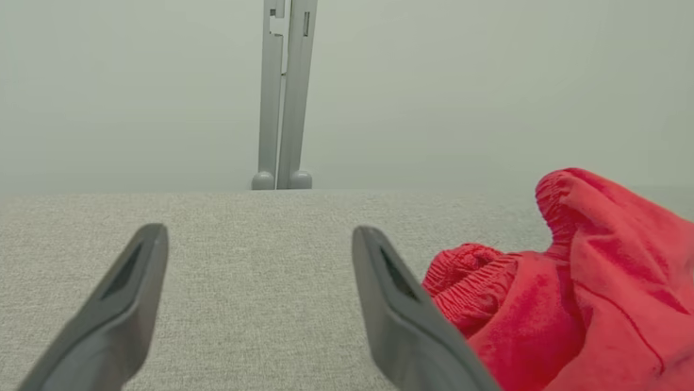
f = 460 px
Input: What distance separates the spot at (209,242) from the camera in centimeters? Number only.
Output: 35.9
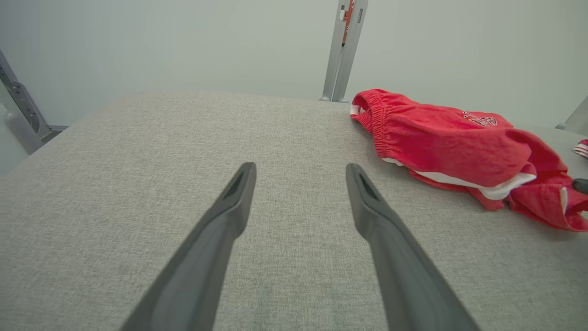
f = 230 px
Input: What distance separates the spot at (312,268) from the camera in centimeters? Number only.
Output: 17.7
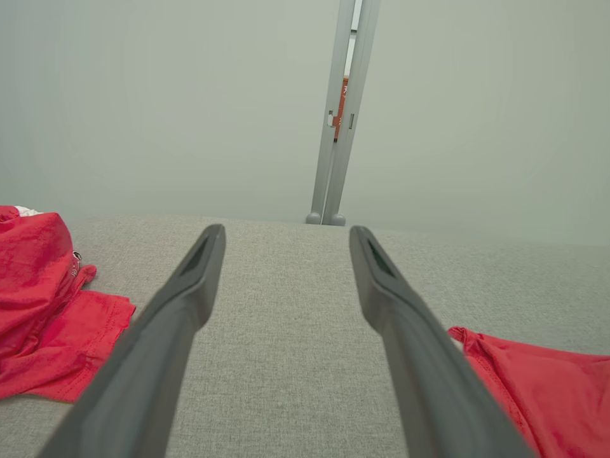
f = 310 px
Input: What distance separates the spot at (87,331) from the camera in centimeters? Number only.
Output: 23.3
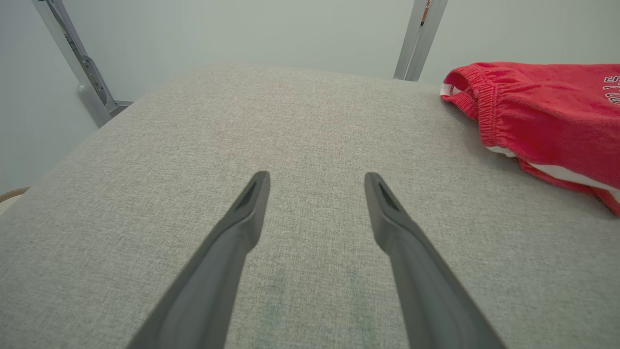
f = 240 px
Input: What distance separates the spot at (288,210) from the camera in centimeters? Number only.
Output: 18.8
